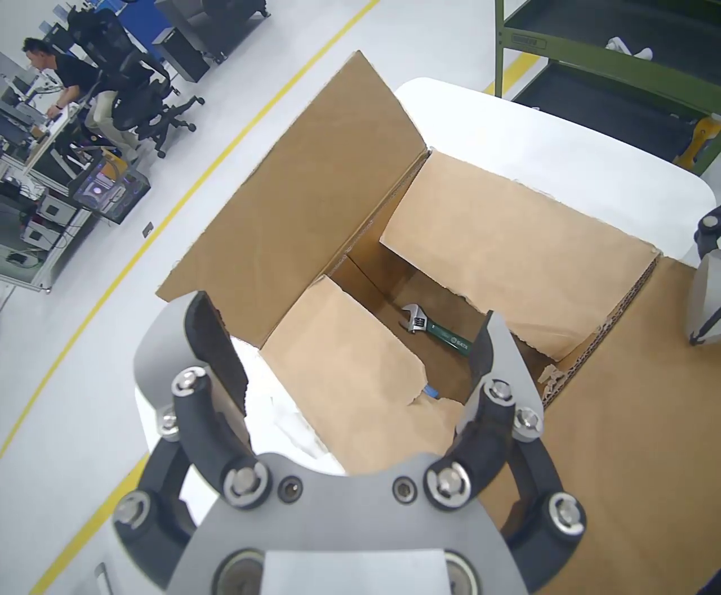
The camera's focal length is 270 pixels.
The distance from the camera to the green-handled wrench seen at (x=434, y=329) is 38.8 centimeters.
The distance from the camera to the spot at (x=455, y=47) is 145.5 centimeters.
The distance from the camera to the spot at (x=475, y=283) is 24.4 centimeters.
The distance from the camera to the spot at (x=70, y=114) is 212.7 centimeters.
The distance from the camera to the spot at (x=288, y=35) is 229.3 centimeters.
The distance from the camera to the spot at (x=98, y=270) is 220.7 centimeters.
